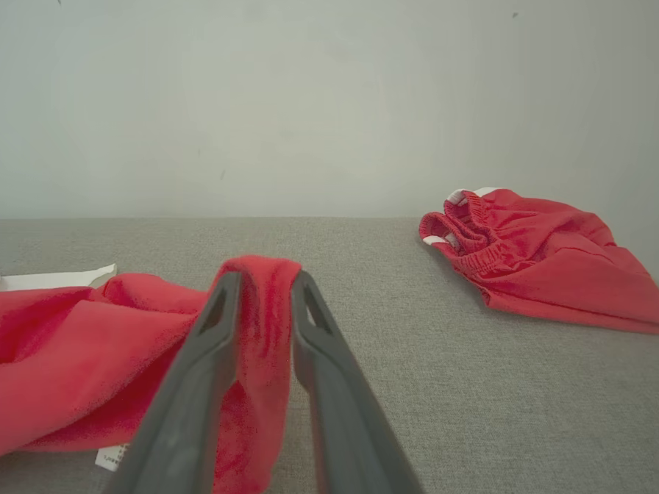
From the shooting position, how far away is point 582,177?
1.887 feet

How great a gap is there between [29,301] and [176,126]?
40.8 centimetres

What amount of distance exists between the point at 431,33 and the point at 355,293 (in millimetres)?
361

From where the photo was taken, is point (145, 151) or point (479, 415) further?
point (145, 151)

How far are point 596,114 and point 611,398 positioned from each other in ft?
1.411

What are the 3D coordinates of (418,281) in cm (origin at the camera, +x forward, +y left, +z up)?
(33.0, -7.9, -3.1)

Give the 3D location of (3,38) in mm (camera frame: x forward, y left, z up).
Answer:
(448, 452, 295)

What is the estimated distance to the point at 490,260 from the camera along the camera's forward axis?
0.301m

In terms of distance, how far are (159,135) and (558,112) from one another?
1.830 ft

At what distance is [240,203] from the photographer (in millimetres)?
583

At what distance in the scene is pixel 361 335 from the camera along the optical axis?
26.9 cm

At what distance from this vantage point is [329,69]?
1.623 ft

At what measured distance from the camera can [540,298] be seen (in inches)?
11.71

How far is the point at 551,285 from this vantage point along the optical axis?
0.974 feet

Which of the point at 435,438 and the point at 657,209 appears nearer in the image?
the point at 435,438

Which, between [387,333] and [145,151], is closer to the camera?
[387,333]

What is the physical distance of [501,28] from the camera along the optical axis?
476 mm

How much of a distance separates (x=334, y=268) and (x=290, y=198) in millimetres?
269

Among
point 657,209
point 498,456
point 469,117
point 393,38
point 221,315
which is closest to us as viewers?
point 221,315

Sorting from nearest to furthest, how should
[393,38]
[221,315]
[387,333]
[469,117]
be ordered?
1. [221,315]
2. [387,333]
3. [393,38]
4. [469,117]

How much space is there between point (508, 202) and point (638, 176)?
33.4 centimetres

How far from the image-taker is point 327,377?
71 millimetres

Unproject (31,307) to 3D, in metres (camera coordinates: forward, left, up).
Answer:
(0.176, 0.165, -0.033)
